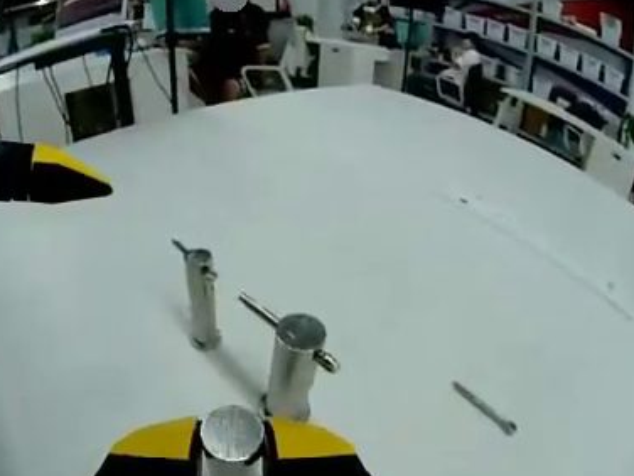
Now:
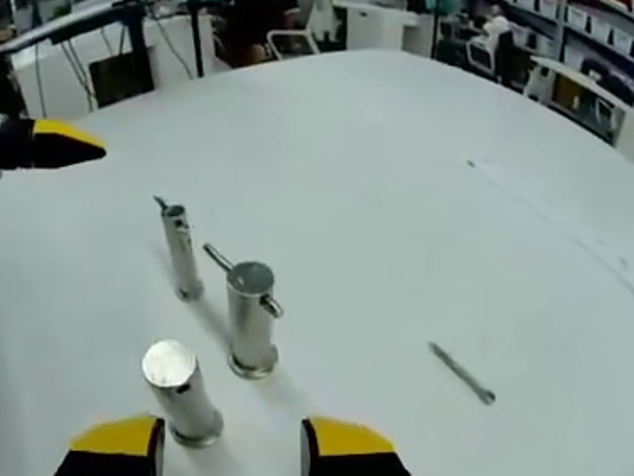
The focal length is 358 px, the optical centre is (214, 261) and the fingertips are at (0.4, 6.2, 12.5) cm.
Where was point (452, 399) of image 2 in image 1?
[475, 434]
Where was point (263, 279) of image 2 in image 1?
[315, 333]
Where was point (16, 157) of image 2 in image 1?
[9, 188]
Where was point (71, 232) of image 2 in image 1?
[69, 272]
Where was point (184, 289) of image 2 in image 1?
[200, 338]
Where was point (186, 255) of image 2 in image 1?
[206, 303]
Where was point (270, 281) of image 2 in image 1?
[322, 334]
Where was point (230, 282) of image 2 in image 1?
[280, 338]
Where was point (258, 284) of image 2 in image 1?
[310, 338]
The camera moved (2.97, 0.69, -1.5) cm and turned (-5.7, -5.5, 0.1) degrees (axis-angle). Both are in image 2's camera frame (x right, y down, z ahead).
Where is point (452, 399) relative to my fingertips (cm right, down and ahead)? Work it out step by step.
In image 1: (475, 434)
Lens distortion: too large to triangulate
Depth by eye: about 14.8 cm
Right of the camera: about 12.6 cm
Down from the camera: about 7.3 cm
From the fingertips = (right, down, depth) - fingertips = (12.6, 7.3, 14.8) - (0.4, 6.2, 12.5) = (12.2, 1.1, 2.3) cm
Between the fingers? no
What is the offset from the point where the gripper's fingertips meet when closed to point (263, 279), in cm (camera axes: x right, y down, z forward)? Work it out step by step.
In image 1: (315, 333)
Lens distortion: small
With the camera's turn undone = (315, 333) rotated by (5.7, 5.5, -0.1) degrees = (352, 298)
Parallax in x = 352 - 263 = 89 px
Pixels from centre = 352 - 214 = 138 px
Depth = (focal length * move right - pixels from centre * move ahead) / parallax = (358 * 2.97 - 138 * (-1.5)) / 89 = (1063.26 - (-207)) / 89 = 1270.26 / 89 = 14.3 cm
Right of the camera = (x - centre x) * depth / focal length = (263 - 214) * 14.3 / 358 = 2.0 cm
Down from the camera = (y - centre y) * depth / focal length = (279 - 261) * 14.3 / 358 = 0.7 cm
From the fingertips = (right, down, depth) - fingertips = (2.0, 0.7, 14.3) - (0.4, 6.2, 12.5) = (1.6, -5.5, 1.8) cm
Between the fingers? no
